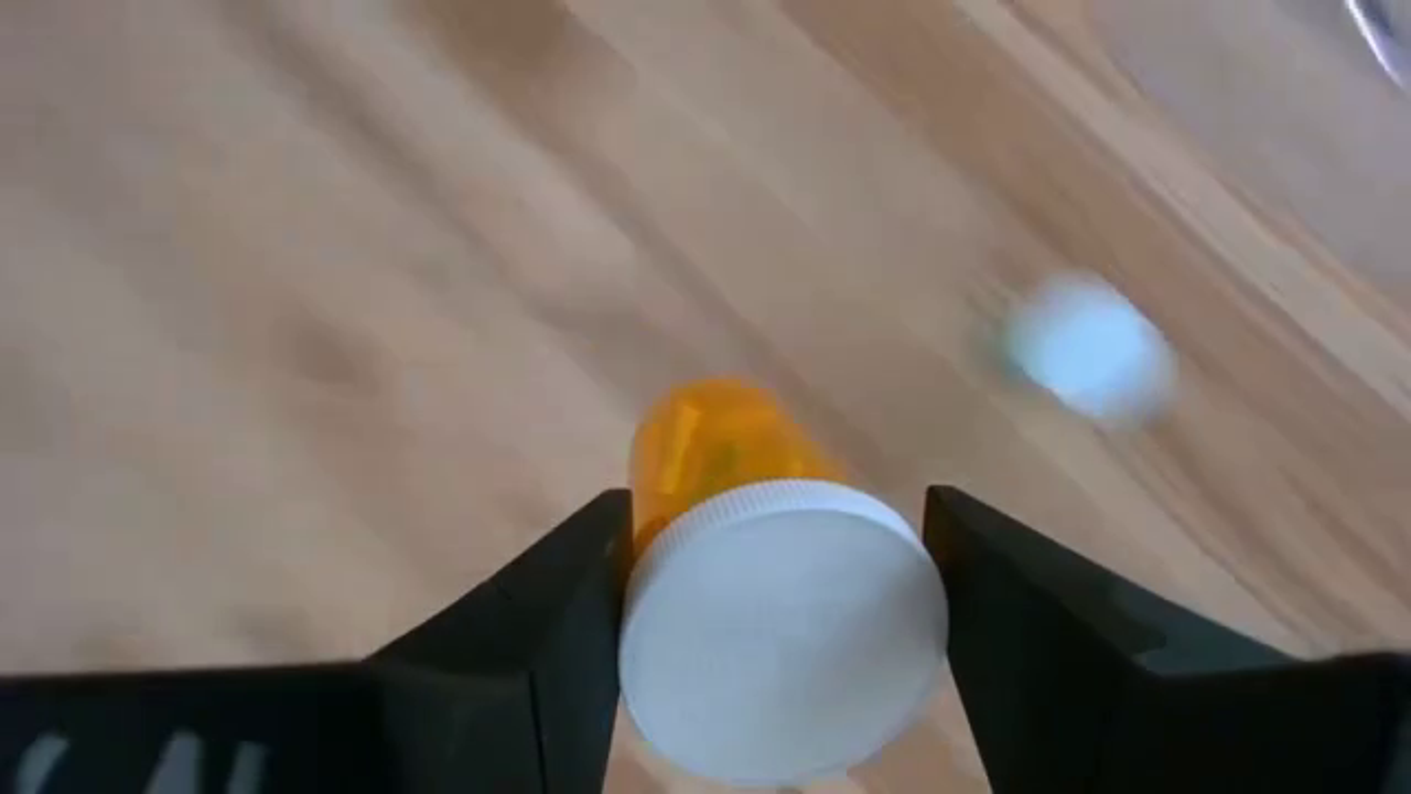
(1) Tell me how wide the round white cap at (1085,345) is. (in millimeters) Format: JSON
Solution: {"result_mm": 35}
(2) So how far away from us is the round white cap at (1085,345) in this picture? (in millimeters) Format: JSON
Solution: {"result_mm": 219}
